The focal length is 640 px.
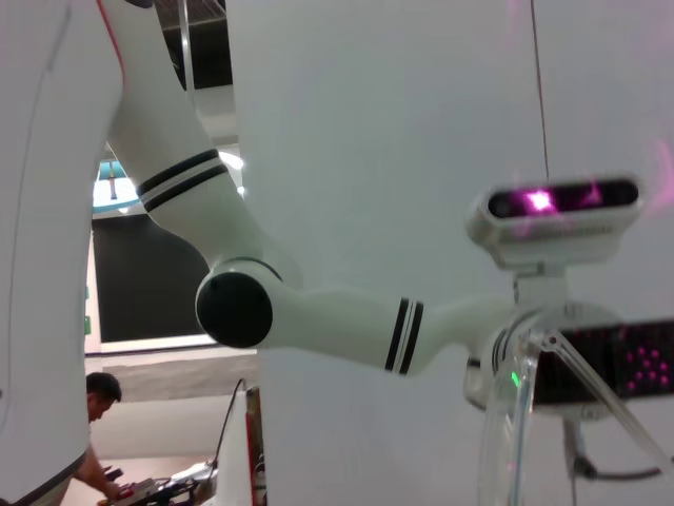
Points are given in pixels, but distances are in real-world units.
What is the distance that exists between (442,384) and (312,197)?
0.947 feet

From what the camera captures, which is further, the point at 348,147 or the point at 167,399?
the point at 167,399

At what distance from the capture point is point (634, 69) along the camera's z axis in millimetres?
743

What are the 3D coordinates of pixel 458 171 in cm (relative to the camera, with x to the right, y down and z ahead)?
(14.2, -10.3, 78.6)

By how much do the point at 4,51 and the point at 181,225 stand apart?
0.193 m

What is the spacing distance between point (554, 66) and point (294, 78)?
0.318 metres

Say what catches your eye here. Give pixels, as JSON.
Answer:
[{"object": "glasses", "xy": [506, 423]}]

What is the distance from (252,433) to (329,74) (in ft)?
5.412

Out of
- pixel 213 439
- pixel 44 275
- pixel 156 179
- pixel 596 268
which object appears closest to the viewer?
pixel 44 275

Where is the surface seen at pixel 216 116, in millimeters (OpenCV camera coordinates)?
(-882, -962, 4432)

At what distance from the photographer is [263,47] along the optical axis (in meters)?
0.826

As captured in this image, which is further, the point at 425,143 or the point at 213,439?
the point at 213,439

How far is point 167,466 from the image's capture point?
358.5cm

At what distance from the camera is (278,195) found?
82.8 cm

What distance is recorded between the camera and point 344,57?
2.651 ft

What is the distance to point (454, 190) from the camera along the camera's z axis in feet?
2.583

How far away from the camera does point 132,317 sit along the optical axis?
538.5 centimetres

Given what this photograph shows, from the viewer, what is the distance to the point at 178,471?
351.7 cm
